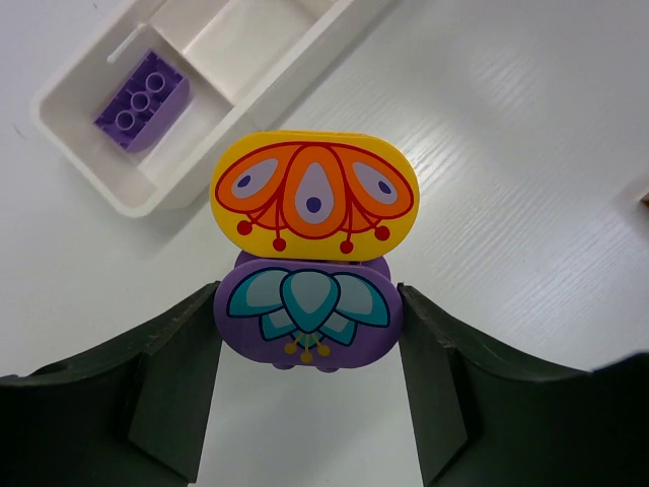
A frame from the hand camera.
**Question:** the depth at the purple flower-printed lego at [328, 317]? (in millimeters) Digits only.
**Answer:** 130

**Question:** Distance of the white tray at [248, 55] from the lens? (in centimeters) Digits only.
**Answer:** 27.9

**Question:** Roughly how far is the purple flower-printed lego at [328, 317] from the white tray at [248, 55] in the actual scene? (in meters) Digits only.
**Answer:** 0.224

